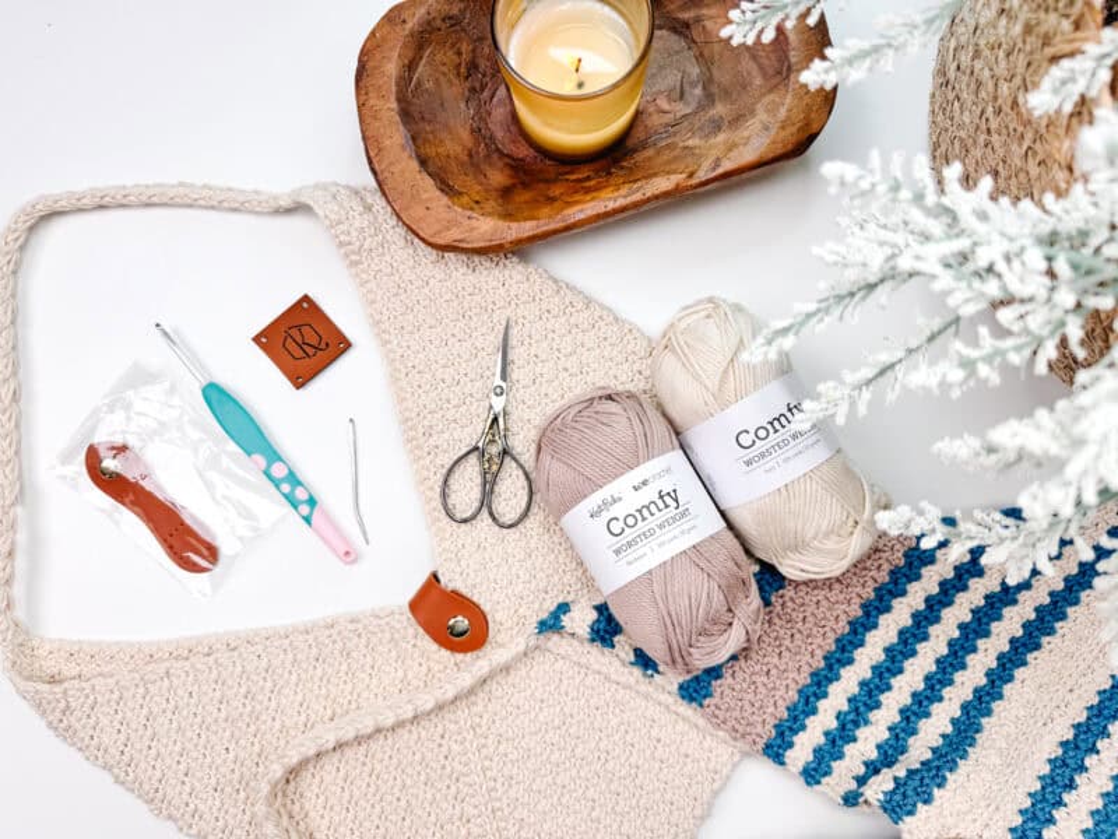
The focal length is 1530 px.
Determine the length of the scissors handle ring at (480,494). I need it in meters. 0.04 m.
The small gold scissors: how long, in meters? 0.10 m.
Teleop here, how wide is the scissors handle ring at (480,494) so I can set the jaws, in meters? 0.02 m.
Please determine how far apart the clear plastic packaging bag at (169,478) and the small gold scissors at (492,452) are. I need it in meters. 0.17 m.
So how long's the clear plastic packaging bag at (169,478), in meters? 0.11 m.
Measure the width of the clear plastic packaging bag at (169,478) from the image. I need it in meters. 0.07 m.
